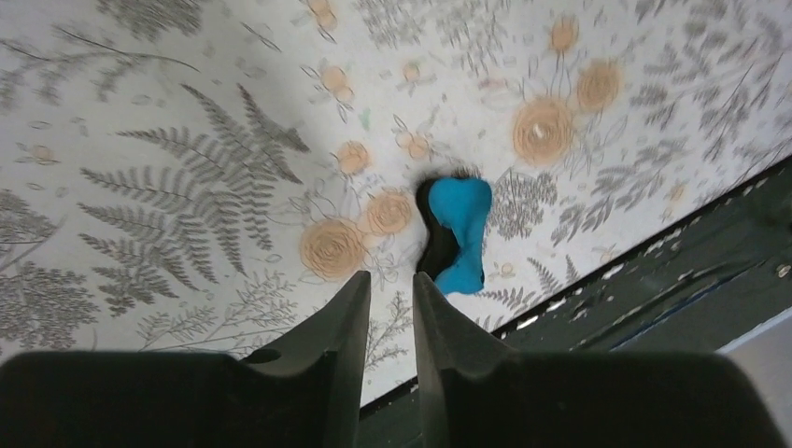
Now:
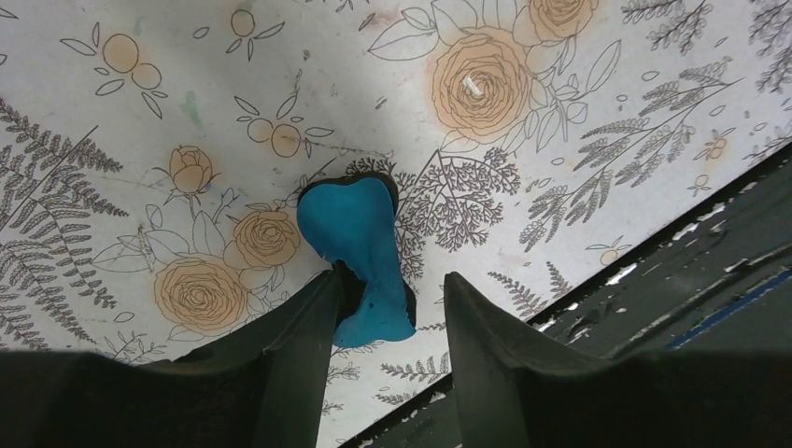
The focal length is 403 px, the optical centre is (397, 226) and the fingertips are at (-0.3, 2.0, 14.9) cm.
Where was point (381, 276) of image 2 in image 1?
[470, 245]
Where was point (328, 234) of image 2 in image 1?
[442, 211]
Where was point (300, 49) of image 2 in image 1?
[441, 94]
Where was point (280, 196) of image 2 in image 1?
[405, 184]
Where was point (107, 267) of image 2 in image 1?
[275, 219]
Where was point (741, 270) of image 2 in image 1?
[688, 279]
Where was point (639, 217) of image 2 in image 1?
[627, 232]
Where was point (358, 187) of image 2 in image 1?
[468, 182]
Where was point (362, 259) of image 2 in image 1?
[460, 232]
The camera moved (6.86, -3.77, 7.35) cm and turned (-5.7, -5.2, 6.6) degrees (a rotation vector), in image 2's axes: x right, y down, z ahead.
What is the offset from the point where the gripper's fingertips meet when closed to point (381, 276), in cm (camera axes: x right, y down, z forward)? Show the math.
Same point in image 1: (470, 245)
Lens distortion: small
With the camera's turn undone = (470, 245) rotated by (5.7, 5.2, -6.6) degrees = (508, 194)
Parallax in x = 508 - 381 = 127 px
Pixels from centre = 508 - 397 = 111 px
Depth = (focal length * move right - pixels from centre * move ahead) / parallax = (403 * 6.86 - 111 * 7.35) / 127 = (2764.58 - 815.85) / 127 = 1948.73 / 127 = 15.3 cm
Right of the camera = (x - centre x) * depth / focal length = (381 - 397) * 15.3 / 403 = -0.6 cm
Down from the camera = (y - centre y) * depth / focal length = (276 - 226) * 15.3 / 403 = 1.9 cm
Offset = (right, down, depth) - fingertips = (-0.6, 1.9, 15.3) - (-0.3, 2.0, 14.9) = (-0.3, -0.1, 0.4) cm
Would closing now pinch that exact spot? yes
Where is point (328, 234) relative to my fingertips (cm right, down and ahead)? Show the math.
Same point in image 1: (442, 211)
Lens distortion: small
With the camera's turn undone = (442, 211) rotated by (5.7, 5.2, -6.6) degrees = (476, 163)
Parallax in x = 476 - 328 = 148 px
Pixels from centre = 476 - 397 = 79 px
Depth = (focal length * move right - pixels from centre * move ahead) / parallax = (403 * 6.86 - 79 * 7.35) / 148 = (2764.58 - 580.65) / 148 = 2183.93 / 148 = 14.8 cm
Right of the camera = (x - centre x) * depth / focal length = (328 - 397) * 14.8 / 403 = -2.5 cm
Down from the camera = (y - centre y) * depth / focal length = (234 - 226) * 14.8 / 403 = 0.3 cm
Offset = (right, down, depth) - fingertips = (-2.5, 0.3, 14.8) - (-0.3, 2.0, 14.9) = (-2.2, -1.7, -0.1) cm
Would closing now pinch that exact spot? maybe
